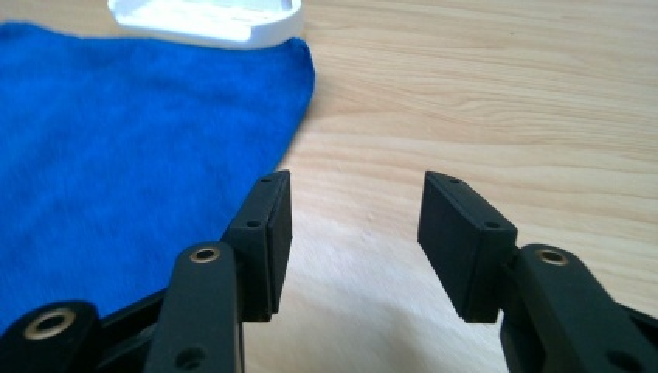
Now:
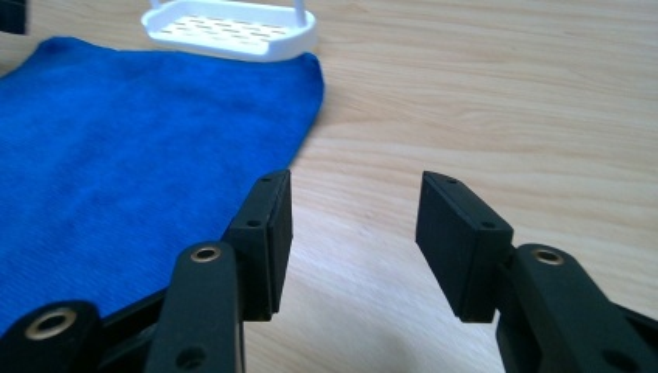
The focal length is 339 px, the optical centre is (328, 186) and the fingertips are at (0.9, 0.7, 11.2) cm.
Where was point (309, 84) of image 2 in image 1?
[299, 73]
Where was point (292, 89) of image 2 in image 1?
[279, 79]
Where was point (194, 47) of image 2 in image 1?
[168, 33]
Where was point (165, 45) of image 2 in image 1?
[135, 31]
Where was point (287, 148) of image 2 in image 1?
[277, 144]
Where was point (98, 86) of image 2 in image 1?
[60, 77]
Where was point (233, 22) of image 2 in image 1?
[211, 5]
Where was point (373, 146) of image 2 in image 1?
[370, 141]
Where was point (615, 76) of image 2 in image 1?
[618, 62]
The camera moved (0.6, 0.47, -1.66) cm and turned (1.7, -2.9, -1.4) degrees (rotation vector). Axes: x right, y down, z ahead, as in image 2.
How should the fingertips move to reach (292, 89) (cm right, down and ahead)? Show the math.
In image 1: (279, 79)
Lens distortion: small
Corrected for the turn = (279, 79) rotated by (-1.7, 2.9, 1.4) degrees = (299, 90)
Shift in x = 299 - 292 = 7 px, too small to triangulate
Depth ≈ 23.1 cm
Right of the camera = (x - centre x) × depth / focal length = (292 - 328) × 23.1 / 339 = -2.5 cm
Down from the camera = (y - centre y) × depth / focal length = (89 - 186) × 23.1 / 339 = -6.6 cm
Offset = (right, down, depth) - fingertips = (-2.5, -6.6, 23.1) - (0.9, 0.7, 11.2) = (-3.4, -7.3, 11.9) cm
Between the fingers? no
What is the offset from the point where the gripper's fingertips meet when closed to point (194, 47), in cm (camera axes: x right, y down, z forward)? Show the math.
In image 1: (168, 33)
Lens distortion: small
Corrected for the turn = (168, 33) rotated by (-1.7, 2.9, 1.4) degrees = (194, 45)
Shift in y = 45 - 47 = -2 px, too small to triangulate
Depth ≈ 27.8 cm
Right of the camera ≈ -11.1 cm
Down from the camera ≈ -11.5 cm
Offset = (right, down, depth) - fingertips = (-11.1, -11.5, 27.8) - (0.9, 0.7, 11.2) = (-12.0, -12.2, 16.6) cm
Between the fingers? no
